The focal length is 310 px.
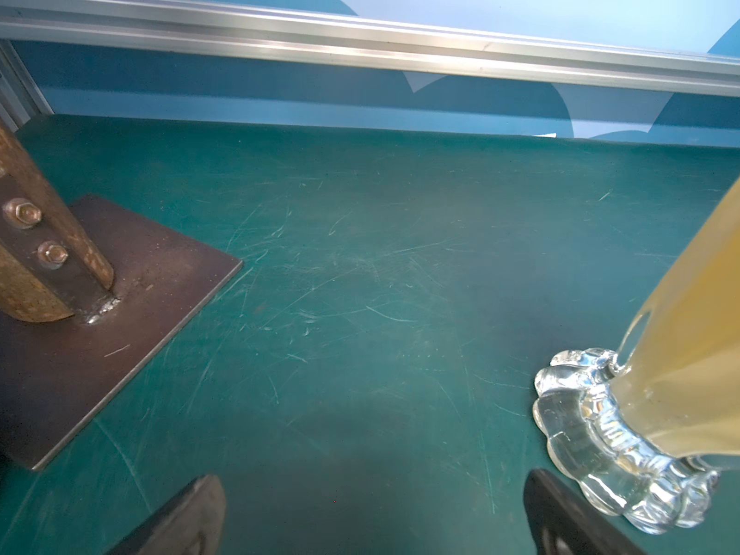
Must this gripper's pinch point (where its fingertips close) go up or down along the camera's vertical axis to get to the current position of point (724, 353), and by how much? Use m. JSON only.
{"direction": "up", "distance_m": 0.034}

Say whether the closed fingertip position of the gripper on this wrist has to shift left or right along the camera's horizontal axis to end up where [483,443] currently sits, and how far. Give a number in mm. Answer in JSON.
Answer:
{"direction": "right", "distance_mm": 57}

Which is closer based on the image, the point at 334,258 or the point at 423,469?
the point at 423,469

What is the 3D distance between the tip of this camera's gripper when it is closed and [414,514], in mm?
62

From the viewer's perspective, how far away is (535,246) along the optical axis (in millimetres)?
258

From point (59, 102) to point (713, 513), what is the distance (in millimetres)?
571

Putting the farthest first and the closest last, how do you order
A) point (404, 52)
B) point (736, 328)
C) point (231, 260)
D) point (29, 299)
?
point (404, 52) → point (231, 260) → point (29, 299) → point (736, 328)

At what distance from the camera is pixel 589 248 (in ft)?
0.87

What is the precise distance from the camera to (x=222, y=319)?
18.6cm

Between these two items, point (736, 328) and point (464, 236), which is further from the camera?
point (464, 236)

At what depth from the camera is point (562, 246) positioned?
262 millimetres

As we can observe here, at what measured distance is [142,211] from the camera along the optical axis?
23.6cm

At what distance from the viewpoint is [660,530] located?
0.13 m

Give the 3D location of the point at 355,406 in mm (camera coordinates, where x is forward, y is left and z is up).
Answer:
(162, 7, -65)

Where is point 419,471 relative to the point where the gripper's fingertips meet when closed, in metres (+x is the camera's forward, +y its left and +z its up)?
(0.052, -0.022, -0.032)

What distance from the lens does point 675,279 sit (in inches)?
4.44

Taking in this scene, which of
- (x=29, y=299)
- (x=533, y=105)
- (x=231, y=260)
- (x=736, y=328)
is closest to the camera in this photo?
(x=736, y=328)

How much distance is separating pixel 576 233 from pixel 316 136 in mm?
264

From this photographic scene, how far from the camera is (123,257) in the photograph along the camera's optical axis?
20.5 cm

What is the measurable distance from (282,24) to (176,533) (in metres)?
0.34

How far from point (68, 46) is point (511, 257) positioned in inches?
16.69

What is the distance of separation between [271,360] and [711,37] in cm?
57.9

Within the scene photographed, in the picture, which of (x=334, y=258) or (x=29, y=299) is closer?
(x=29, y=299)

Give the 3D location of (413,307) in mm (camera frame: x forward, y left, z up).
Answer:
(206, -29, -20)

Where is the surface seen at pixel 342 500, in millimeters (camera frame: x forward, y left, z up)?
(134, 13, -94)

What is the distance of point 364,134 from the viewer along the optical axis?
1.117 feet
